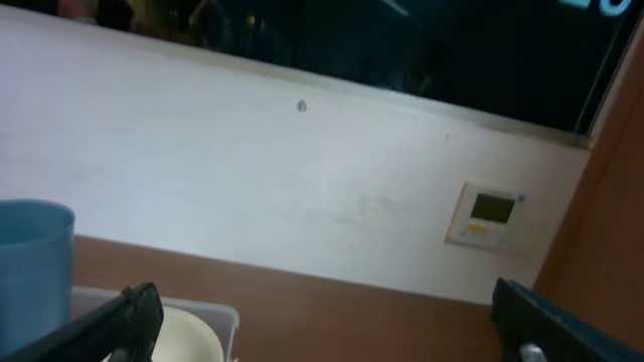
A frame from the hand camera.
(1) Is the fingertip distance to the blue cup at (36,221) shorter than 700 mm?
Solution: Yes
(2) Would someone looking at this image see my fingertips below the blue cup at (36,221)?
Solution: Yes
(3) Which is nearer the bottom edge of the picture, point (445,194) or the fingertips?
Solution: The fingertips
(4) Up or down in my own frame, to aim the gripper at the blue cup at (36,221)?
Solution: Down
